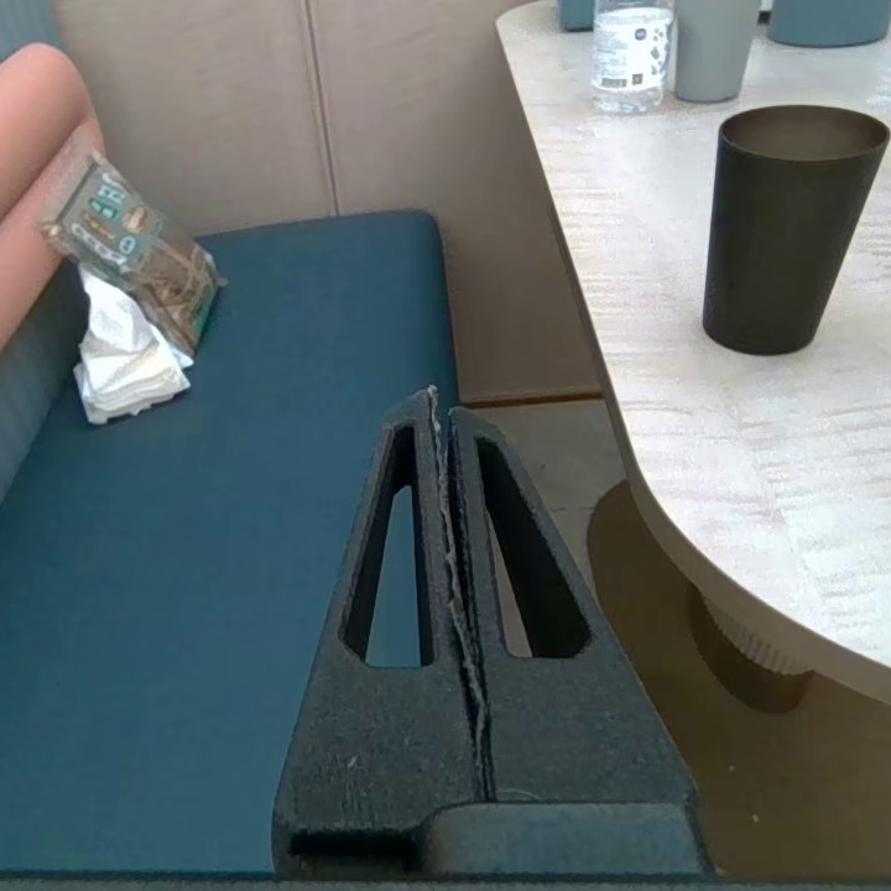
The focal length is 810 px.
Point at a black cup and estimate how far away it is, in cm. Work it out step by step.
Position in the image: (786, 276)
Edge pixels: (783, 351), (807, 105)
Span in pixels = √((807 − 783)² + (351 − 105)²) = 247 px
True span ≈ 13.2 cm
Depth = focal length × true span / span in pixels = 810 × 13.2 / 247 = 43.3 cm
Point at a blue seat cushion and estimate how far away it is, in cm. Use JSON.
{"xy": [82, 744], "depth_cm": 70.2}
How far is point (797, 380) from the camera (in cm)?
44.1
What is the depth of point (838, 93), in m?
0.793
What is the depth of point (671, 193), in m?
0.652
